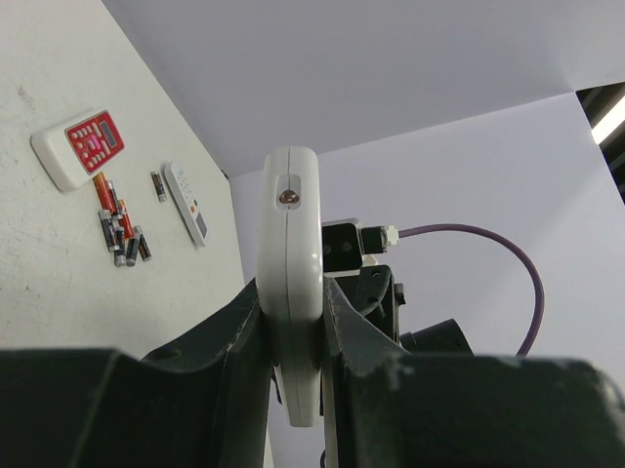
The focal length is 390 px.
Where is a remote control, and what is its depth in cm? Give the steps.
Location: (291, 244)
Opposite edges: (257, 286), (322, 286)
Span in pixels = 322 - 257 = 65 px
True span ≈ 1.7 cm
Distance from the camera = focal length * true span / span in pixels = 390 * 1.7 / 65 = 10.2 cm
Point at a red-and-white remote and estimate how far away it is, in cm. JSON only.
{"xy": [83, 146], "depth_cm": 35.6}
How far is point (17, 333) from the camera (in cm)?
25.7
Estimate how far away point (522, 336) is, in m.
0.793
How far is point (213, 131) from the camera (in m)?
0.836
